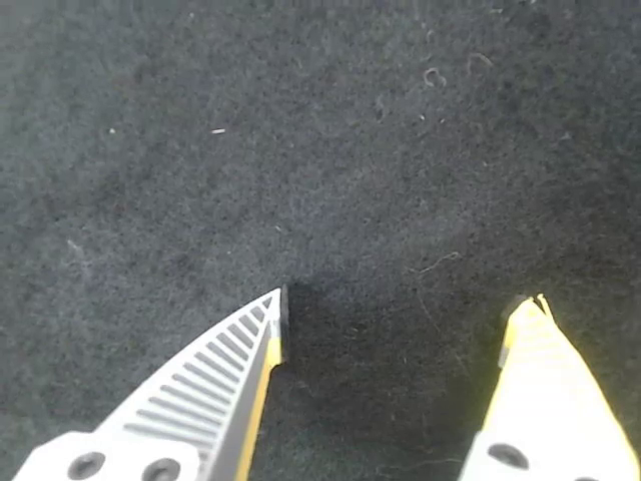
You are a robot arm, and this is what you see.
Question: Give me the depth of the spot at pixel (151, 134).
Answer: It's 0.118 m away.

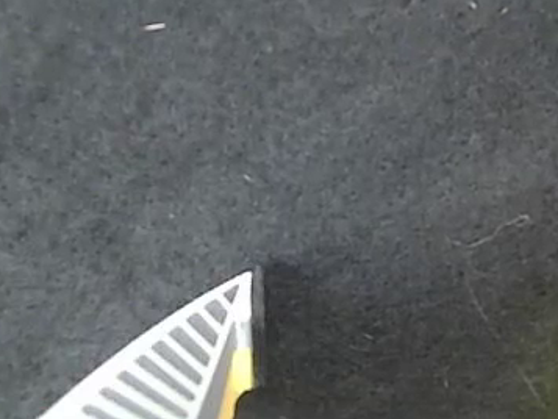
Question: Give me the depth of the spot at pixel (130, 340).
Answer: It's 0.126 m away.

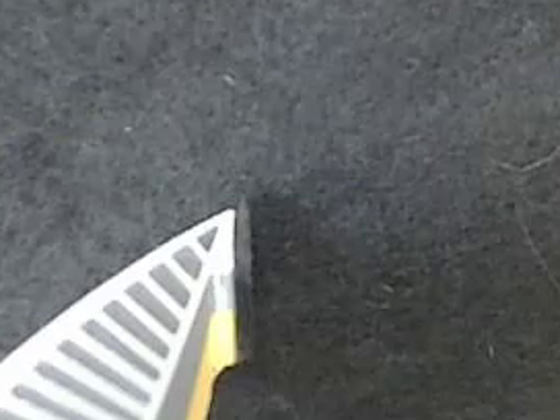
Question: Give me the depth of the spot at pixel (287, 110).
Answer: It's 0.119 m away.

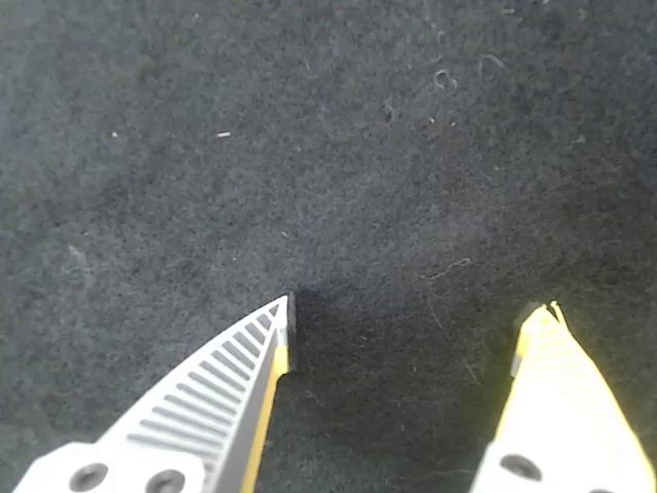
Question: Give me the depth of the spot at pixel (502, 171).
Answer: It's 0.117 m away.

